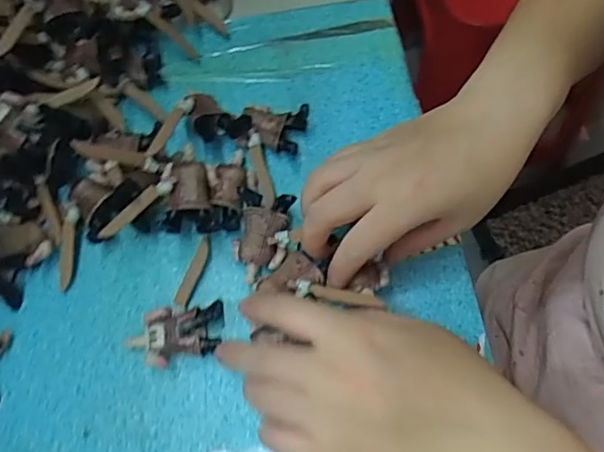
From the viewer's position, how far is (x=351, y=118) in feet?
1.259

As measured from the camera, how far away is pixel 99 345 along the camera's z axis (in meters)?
0.332

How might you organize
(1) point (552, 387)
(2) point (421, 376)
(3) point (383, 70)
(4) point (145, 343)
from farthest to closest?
(3) point (383, 70) → (1) point (552, 387) → (4) point (145, 343) → (2) point (421, 376)

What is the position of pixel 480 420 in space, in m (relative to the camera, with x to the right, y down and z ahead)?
(0.075, 0.082, 0.222)

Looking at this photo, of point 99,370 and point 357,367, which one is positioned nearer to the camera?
point 357,367

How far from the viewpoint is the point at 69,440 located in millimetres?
311

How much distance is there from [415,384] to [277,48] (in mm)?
284

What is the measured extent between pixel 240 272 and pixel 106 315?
8.9 centimetres

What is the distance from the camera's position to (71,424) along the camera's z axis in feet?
1.033

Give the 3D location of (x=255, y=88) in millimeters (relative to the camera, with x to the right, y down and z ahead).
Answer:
(-35, -104, 398)

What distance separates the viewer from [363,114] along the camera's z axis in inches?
15.16

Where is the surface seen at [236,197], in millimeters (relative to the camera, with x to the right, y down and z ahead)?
(-43, -19, 347)

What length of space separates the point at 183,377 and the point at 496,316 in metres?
0.289

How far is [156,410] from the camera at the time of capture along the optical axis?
316 mm

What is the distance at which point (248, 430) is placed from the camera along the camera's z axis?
30.9 cm

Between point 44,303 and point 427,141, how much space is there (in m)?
0.260

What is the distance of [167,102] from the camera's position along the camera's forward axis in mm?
391

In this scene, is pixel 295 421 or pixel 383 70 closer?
pixel 295 421

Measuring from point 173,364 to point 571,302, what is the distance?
0.294 metres

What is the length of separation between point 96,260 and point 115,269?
0.049 ft

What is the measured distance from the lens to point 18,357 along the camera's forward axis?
0.331 metres

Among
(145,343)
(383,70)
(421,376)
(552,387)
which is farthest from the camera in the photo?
(383,70)
